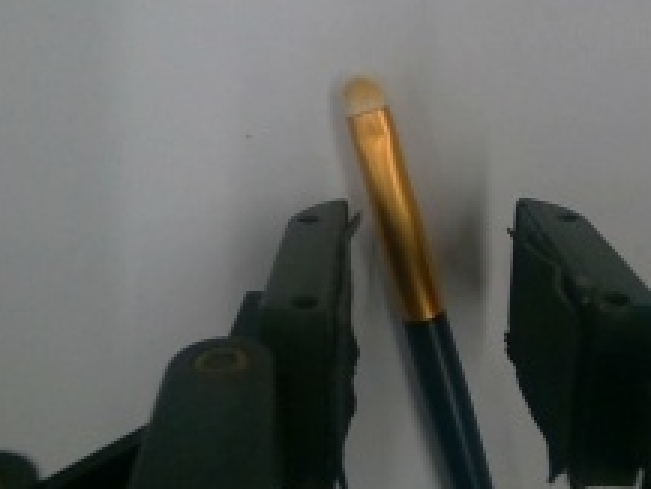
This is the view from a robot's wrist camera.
Who's closer to the camera, the thin paintbrush seen at x=412, y=289 or the point at x=568, y=247? -> point at x=568, y=247
How much further from the camera does the point at x=373, y=58 appear to be than the point at x=319, y=310? Use cm. Round it. -> 4
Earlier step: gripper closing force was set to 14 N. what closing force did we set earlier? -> 14 N
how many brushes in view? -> There is one brush.
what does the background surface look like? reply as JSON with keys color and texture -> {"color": "light grey", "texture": "plain, smooth"}
Which sits closer to the camera, the point at x=94, y=481 or the point at x=178, y=307, in this frame? -> point at x=94, y=481
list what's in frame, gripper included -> brush, two dark gripper fingers
